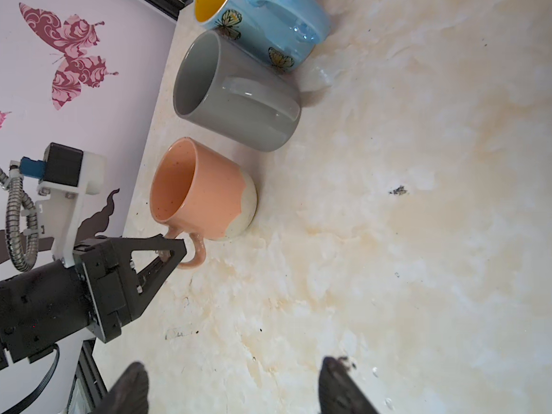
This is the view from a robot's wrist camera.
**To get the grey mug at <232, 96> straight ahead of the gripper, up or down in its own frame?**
Up.

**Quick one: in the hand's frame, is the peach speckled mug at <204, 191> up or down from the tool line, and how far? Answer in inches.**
Down 2.0 inches.

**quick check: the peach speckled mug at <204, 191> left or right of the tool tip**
Left.

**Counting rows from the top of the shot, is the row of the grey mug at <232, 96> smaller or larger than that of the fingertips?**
Smaller.

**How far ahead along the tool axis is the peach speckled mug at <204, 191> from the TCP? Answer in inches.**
8.5 inches.

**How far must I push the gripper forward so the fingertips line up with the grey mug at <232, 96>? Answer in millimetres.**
230 millimetres.

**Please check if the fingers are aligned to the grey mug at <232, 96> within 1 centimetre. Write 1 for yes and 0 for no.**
0

